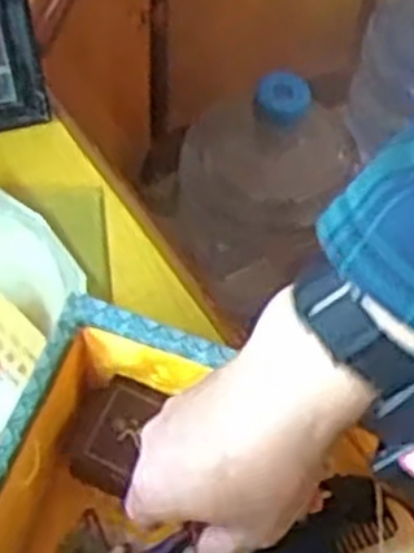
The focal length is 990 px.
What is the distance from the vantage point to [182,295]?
0.60 m

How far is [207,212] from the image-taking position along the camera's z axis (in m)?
1.21

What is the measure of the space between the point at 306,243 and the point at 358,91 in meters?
0.35

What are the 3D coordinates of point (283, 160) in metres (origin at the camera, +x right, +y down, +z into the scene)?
(0.085, -0.129, 1.104)

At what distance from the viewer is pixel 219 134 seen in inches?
48.54

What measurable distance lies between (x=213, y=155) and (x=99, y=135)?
143 millimetres

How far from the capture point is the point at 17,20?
0.61 meters

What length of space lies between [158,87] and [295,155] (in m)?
0.25

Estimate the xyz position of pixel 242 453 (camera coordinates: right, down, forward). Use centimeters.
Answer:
(1.3, 6.8, 39.2)

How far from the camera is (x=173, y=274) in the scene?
0.60 metres

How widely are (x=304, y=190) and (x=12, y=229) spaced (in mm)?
532

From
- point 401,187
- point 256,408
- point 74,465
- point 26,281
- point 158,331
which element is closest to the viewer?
point 401,187

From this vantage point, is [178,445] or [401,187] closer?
[401,187]

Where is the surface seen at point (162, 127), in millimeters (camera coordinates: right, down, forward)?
(-59, -200, 1326)

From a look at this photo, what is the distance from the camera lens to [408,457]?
1.223ft

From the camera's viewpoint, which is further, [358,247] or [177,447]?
[177,447]

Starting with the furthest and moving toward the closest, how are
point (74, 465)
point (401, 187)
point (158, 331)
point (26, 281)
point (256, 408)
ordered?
point (26, 281)
point (74, 465)
point (158, 331)
point (256, 408)
point (401, 187)

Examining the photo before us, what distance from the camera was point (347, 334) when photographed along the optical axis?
0.37 m

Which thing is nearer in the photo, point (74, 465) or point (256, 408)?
point (256, 408)

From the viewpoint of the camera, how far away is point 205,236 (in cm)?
122.1

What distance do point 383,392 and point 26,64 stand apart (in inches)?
14.06

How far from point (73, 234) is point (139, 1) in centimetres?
55.1

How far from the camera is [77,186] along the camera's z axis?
63.1 cm
